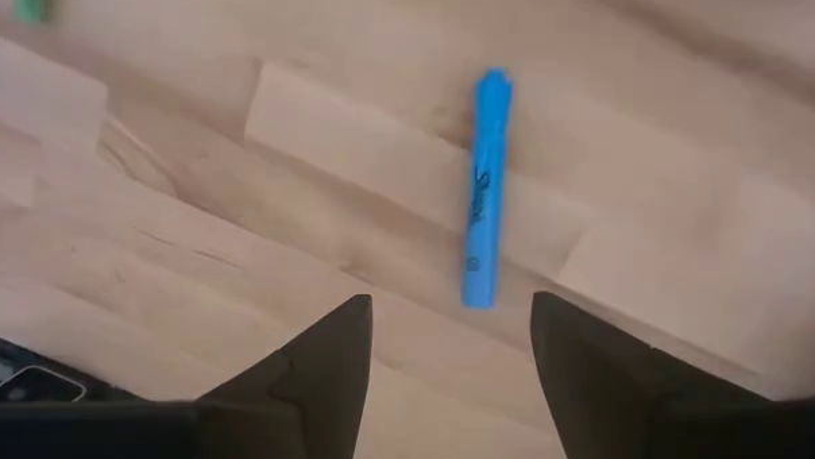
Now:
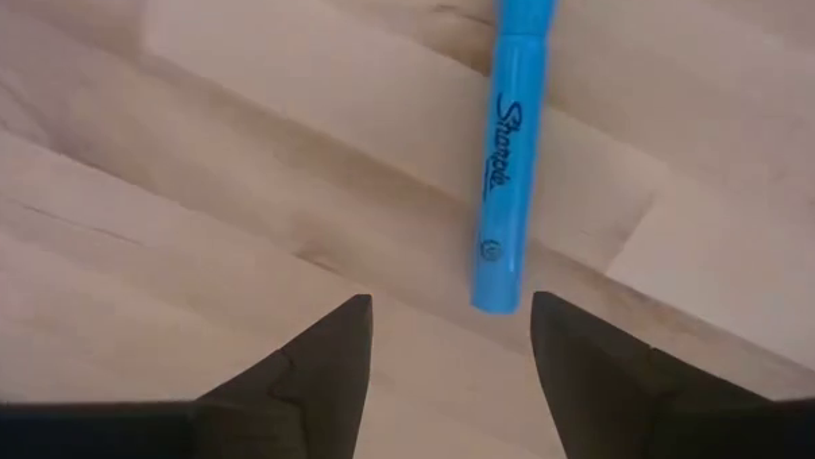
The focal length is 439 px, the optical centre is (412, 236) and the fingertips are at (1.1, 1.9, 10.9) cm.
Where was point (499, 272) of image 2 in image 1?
[480, 278]
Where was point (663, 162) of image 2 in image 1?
[587, 206]
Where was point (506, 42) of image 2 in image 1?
[479, 132]
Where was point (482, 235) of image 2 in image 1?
[468, 254]
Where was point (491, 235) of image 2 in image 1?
[474, 254]
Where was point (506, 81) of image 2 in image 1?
[480, 158]
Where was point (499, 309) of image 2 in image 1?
[480, 305]
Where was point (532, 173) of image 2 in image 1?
[500, 214]
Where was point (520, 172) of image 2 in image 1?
[491, 213]
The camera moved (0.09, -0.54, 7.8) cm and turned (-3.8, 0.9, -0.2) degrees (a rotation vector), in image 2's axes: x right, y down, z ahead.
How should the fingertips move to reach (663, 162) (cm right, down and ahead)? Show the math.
Match in image 1: (587, 206)
Lens distortion: small
Without the rotation = (587, 206) rotated by (3.8, -0.9, 0.2) degrees = (580, 177)
Shift in x = 580 − 663 = -83 px
Pixels from centre = 580 − 412 = 168 px
Depth = (focal length × move right − pixels from centre × move ahead) ÷ shift = (439 × 0.09 − 168 × 7.8) ÷ (-83) = (39.51 − 1310.4) ÷ (-83) = -1270.89 ÷ (-83) = 15.3 cm
Right of the camera = (x − centre x) × depth ÷ focal length = (663 − 412) × 15.3 ÷ 439 = 8.7 cm
Down from the camera = (y − centre y) × depth ÷ focal length = (162 − 236) × 15.3 ÷ 439 = -2.6 cm
From the fingertips = (right, down, depth) − fingertips = (8.7, -2.6, 15.3) − (1.1, 1.9, 10.9) = (7.6, -4.5, 4.4) cm
Between the fingers? no
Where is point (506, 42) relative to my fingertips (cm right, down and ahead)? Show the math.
Match in image 1: (479, 132)
Lens distortion: small
Without the rotation = (479, 132) rotated by (3.8, -0.9, 0.2) degrees = (474, 101)
Shift in y = 101 − 42 = 59 px
Pixels from centre = 101 − 236 = -135 px
Depth = (focal length × move down − pixels from centre × move ahead) ÷ shift = (439 × (-0.54) − (-135) × 7.8) ÷ 59 = (-237.06 − (-1053)) ÷ 59 = 815.94 ÷ 59 = 13.8 cm
Right of the camera = (x − centre x) × depth ÷ focal length = (506 − 412) × 13.8 ÷ 439 = 3.0 cm
Down from the camera = (y − centre y) × depth ÷ focal length = (42 − 236) × 13.8 ÷ 439 = -6.1 cm
From the fingertips = (right, down, depth) − fingertips = (3.0, -6.1, 13.8) − (1.1, 1.9, 10.9) = (1.9, -8.0, 2.9) cm
Between the fingers? no
